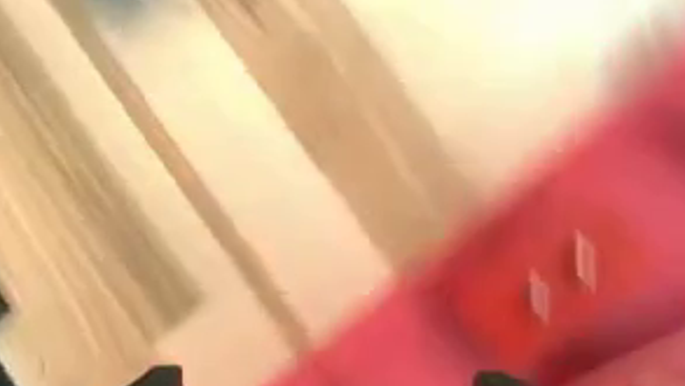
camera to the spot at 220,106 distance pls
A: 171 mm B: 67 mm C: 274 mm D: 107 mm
C
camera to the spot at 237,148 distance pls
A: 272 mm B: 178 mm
A
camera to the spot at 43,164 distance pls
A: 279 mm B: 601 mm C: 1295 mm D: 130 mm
A
